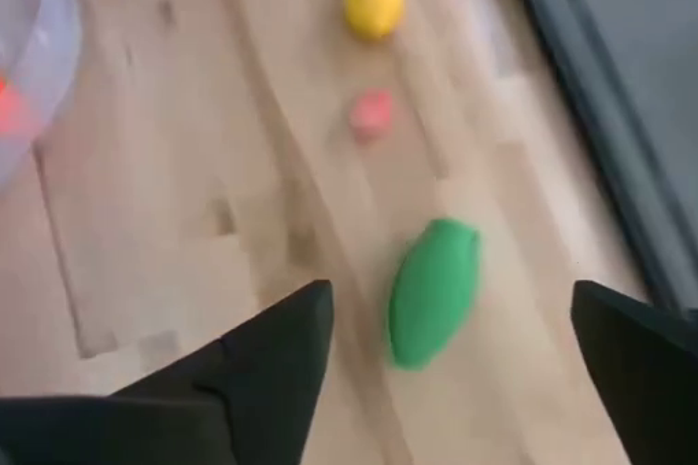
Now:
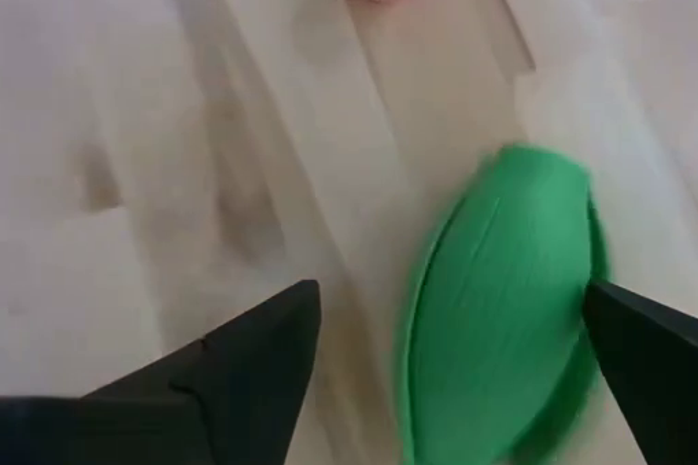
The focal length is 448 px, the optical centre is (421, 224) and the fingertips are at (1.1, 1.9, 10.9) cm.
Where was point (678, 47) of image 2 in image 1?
[515, 168]
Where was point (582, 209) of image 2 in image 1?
[475, 252]
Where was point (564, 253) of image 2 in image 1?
[468, 276]
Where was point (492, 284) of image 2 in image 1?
[434, 292]
